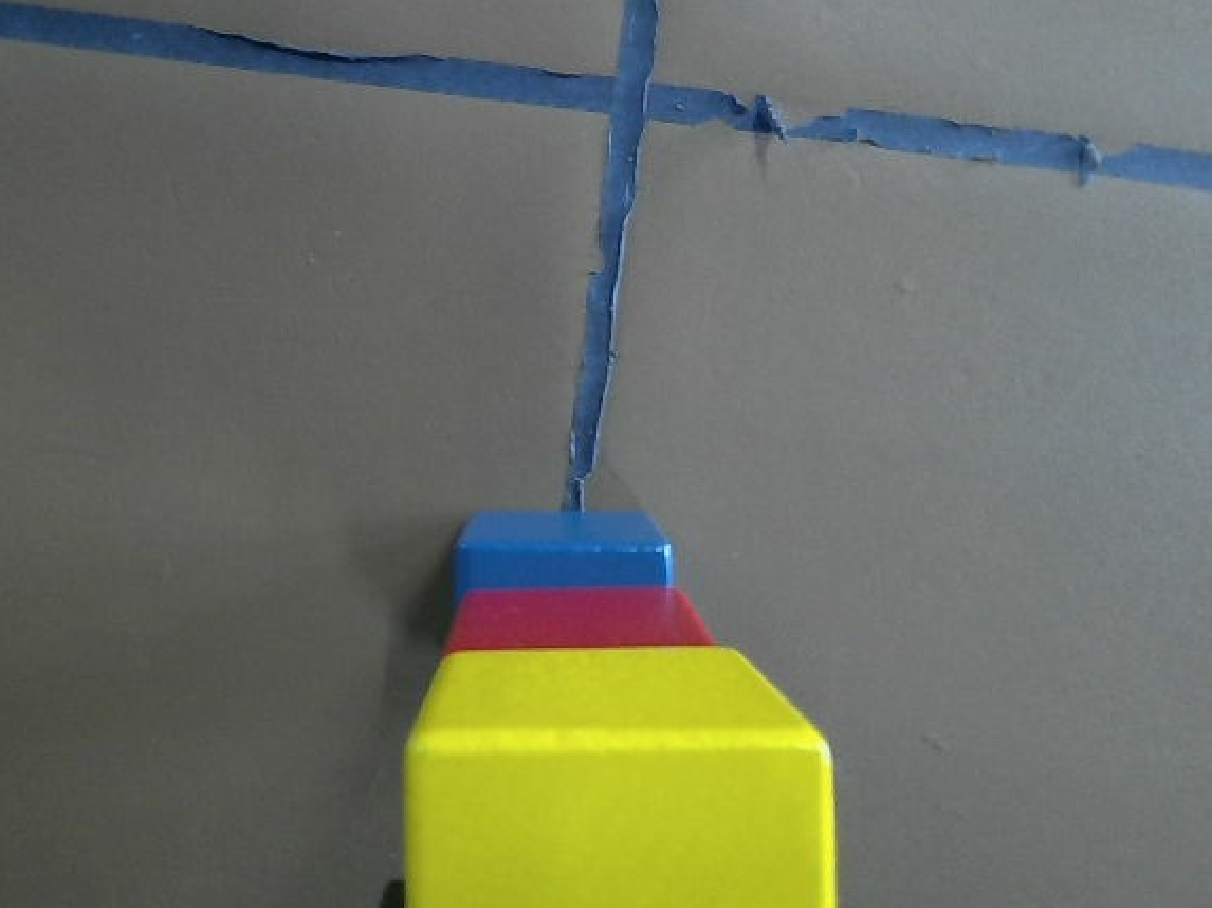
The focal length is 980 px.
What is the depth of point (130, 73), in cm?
26.8
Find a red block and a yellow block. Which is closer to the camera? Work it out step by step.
Red block: pixel (570, 616), depth ~ 19.7 cm
Yellow block: pixel (646, 775), depth ~ 12.1 cm
Compare the depths: 12.1 < 19.7
Closer: yellow block
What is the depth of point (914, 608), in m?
0.28
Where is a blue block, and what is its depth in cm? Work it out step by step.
Location: (504, 549)
Endpoints: (456, 558), (669, 541)
Span in pixels = sqrt((669 - 456)**2 + (558 - 541)**2) = 214 px
Actual span ~ 4.9 cm
Distance from the camera = focal length * actual span / span in pixels = 980 * 4.9 / 214 = 22.4 cm
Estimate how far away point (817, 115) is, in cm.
26.9
